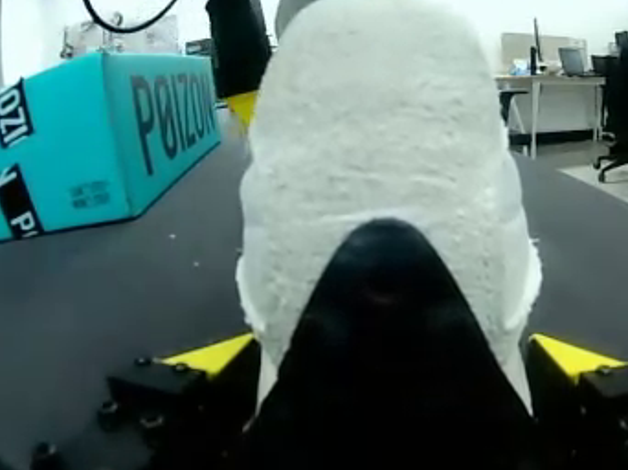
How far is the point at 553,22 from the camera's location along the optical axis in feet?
8.672

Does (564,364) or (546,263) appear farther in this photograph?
(546,263)

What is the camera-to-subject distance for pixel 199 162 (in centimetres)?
54.5

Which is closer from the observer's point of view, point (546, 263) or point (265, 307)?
point (265, 307)

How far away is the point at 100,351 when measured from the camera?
16.7 cm

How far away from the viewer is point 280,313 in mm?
90

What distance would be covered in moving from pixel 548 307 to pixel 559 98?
3703mm

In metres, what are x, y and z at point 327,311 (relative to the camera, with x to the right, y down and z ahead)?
(0.002, 0.015, 0.074)

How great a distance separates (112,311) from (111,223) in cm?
17.4

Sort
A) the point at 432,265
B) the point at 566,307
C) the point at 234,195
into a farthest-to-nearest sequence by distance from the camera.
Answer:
1. the point at 234,195
2. the point at 566,307
3. the point at 432,265

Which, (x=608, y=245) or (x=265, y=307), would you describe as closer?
(x=265, y=307)

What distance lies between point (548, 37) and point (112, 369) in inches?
147.83

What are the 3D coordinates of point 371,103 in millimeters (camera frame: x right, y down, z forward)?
(12, -28, 80)

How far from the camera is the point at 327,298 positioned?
2.95 inches

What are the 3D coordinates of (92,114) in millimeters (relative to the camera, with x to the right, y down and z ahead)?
(-207, -101, 299)

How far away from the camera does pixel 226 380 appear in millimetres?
88

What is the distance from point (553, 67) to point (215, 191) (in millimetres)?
3356

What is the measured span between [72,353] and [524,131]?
345.3 cm

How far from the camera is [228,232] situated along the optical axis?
285 millimetres

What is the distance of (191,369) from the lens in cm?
8.3

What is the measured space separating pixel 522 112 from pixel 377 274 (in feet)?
11.153

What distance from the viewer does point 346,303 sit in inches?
2.87

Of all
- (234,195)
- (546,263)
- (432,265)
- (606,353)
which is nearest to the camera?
(432,265)
